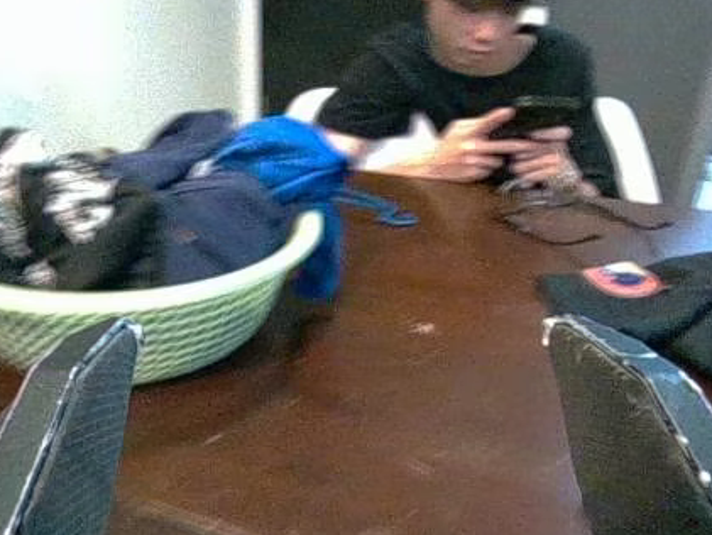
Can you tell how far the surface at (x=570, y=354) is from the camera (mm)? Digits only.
105
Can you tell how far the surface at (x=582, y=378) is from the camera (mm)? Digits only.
101
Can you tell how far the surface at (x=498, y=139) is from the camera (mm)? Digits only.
940
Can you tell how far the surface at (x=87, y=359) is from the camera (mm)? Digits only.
89
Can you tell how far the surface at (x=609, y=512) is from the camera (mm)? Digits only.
93
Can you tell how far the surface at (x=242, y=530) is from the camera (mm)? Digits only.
352
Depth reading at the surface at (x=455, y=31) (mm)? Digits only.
914
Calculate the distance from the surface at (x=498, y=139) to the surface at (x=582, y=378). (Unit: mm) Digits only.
873
